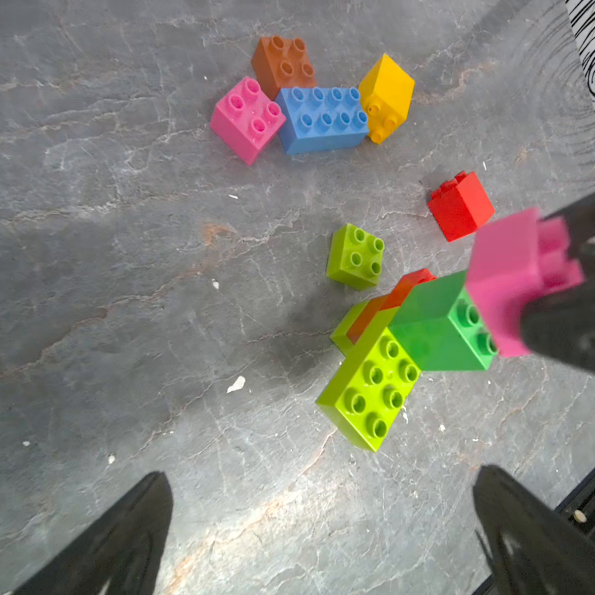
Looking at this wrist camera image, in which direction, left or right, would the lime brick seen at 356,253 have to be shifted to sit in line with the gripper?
left
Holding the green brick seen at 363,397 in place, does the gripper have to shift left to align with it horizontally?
no
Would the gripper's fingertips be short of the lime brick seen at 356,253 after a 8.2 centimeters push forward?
yes
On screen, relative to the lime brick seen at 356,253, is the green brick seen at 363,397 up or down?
down
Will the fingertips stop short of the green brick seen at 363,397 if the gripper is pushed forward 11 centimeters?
no
